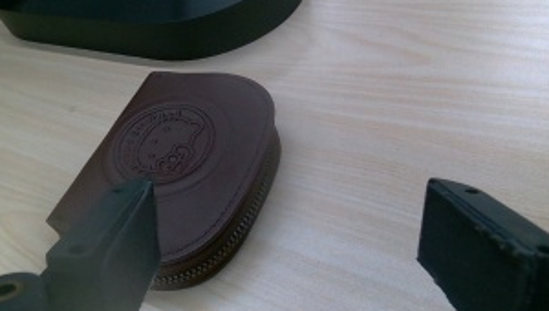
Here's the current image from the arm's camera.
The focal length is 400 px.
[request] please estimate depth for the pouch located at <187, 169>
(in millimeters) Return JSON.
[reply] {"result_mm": 170}
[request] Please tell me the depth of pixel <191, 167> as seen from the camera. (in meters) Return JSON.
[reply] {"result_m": 0.170}
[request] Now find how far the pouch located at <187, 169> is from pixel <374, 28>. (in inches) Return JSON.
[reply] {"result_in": 6.0}
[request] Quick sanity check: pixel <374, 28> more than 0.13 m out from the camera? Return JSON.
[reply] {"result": true}
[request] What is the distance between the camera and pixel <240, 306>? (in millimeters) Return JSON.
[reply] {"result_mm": 155}
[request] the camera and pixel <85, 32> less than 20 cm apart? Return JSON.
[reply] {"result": false}
